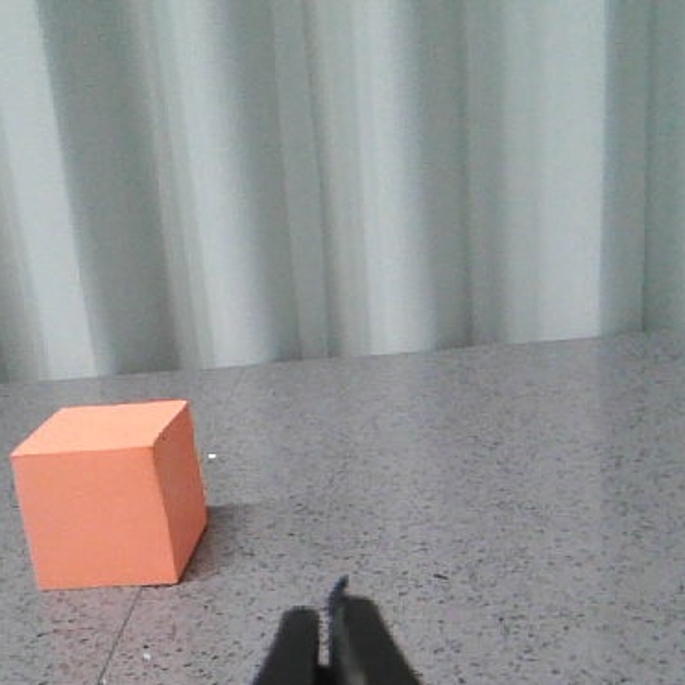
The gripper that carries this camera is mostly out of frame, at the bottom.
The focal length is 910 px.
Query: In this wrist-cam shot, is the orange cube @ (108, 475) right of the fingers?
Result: no
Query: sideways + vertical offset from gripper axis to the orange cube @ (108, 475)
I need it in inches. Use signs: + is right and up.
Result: (-3.5, -3.1)
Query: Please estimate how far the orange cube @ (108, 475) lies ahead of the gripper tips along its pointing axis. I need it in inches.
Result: 9.5
